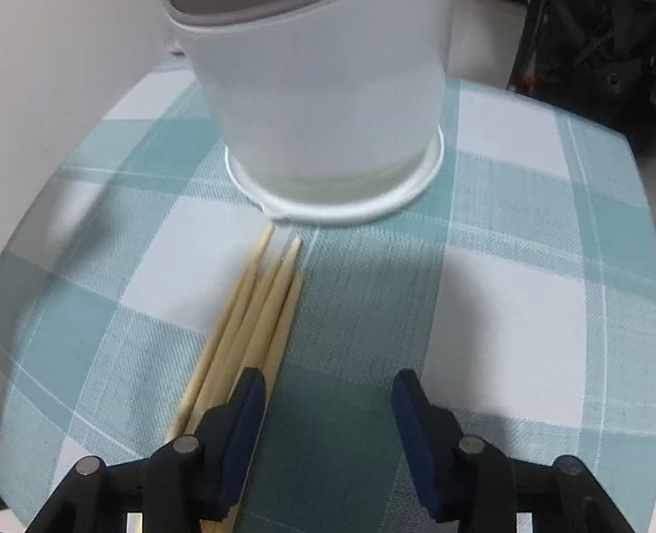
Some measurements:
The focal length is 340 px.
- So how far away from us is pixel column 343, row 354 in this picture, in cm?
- 12.6 centimetres
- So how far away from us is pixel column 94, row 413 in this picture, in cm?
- 11.8 centimetres
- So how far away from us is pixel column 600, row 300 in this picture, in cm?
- 12.4 centimetres
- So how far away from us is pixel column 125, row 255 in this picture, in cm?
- 16.0 centimetres
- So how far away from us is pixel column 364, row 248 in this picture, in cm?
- 14.9 centimetres
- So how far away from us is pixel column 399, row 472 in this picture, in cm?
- 10.2 centimetres
